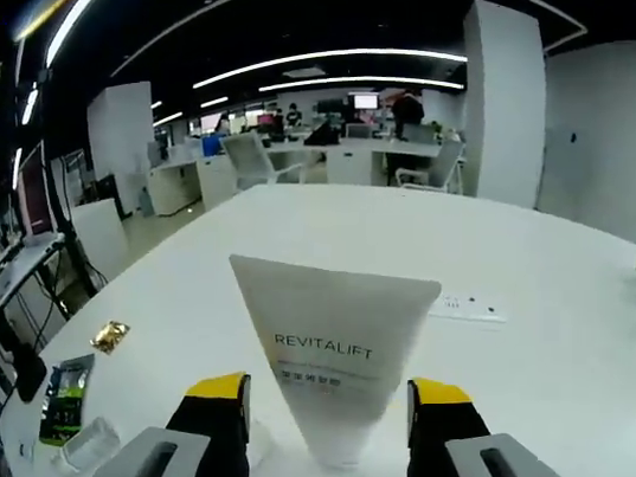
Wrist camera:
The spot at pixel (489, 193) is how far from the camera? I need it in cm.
207.2 centimeters
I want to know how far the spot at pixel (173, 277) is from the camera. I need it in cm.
40.9 centimeters
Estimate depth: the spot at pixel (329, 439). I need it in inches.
3.9 inches
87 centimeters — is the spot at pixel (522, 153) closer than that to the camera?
Nope
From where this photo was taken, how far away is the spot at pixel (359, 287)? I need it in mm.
63 millimeters
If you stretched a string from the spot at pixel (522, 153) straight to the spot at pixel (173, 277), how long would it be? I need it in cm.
283.8 centimeters
